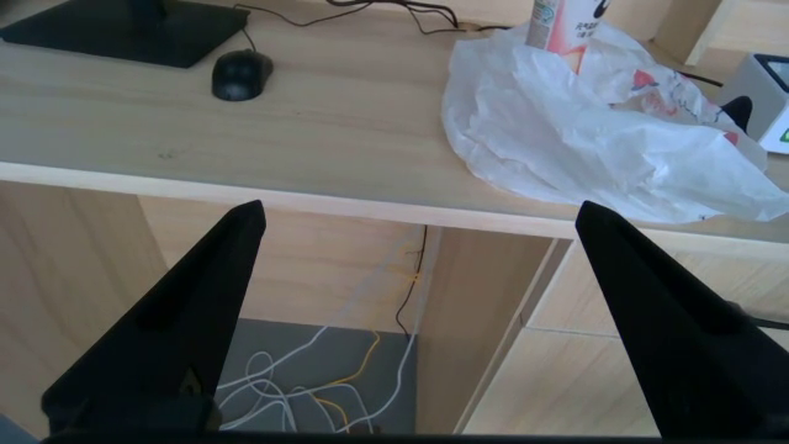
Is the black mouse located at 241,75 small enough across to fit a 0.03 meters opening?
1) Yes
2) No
2)
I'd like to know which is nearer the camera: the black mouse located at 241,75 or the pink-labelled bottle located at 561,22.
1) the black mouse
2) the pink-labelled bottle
2)
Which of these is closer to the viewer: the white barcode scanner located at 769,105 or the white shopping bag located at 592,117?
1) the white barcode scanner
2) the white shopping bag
2)
